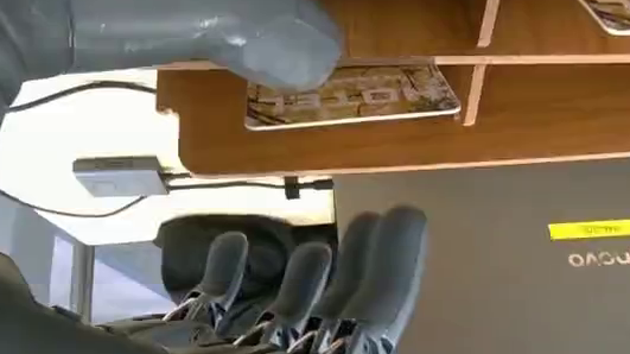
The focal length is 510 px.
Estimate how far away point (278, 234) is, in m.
0.589
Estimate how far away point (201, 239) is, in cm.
55.3
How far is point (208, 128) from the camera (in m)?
0.178
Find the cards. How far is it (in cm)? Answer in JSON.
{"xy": [354, 94], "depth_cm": 14.0}
